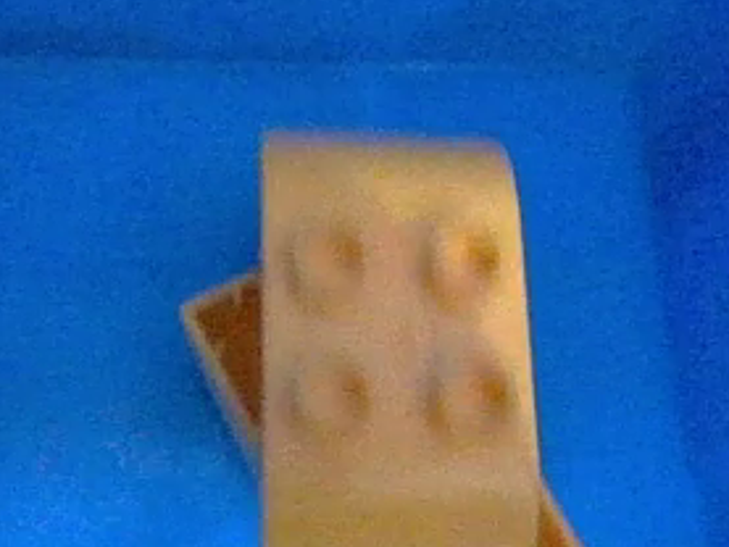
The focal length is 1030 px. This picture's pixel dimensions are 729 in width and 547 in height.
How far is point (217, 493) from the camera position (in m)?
0.154

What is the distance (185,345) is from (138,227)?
0.020m

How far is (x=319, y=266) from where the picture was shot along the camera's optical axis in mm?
103

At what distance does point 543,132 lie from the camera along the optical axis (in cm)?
17.4

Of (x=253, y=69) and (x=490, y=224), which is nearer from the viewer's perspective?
(x=490, y=224)

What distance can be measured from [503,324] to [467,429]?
12mm

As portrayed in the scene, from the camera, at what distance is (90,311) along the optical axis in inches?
6.24

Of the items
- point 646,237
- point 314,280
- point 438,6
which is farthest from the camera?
point 646,237

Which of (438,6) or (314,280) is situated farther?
(438,6)

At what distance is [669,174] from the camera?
0.551 ft

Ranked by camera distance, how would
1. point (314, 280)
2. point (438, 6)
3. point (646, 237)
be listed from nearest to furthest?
point (314, 280), point (438, 6), point (646, 237)

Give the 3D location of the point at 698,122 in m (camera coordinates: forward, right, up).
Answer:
(0.158, 0.052, 0.024)

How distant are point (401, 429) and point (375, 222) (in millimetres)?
21

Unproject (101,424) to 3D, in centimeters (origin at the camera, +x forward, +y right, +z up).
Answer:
(15.4, -3.9, -2.3)

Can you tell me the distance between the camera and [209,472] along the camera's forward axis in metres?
0.154

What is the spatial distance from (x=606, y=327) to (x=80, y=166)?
0.290 feet

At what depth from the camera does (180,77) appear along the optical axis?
16.6 centimetres

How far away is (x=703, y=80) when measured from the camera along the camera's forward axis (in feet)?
0.513

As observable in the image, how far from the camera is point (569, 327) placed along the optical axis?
16.7 centimetres

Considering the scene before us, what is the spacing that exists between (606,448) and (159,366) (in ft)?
0.234

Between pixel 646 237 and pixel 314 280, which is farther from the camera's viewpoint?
pixel 646 237

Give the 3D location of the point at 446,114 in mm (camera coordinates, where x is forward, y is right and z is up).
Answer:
(172, 14, 26)

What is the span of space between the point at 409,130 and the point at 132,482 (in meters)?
0.071
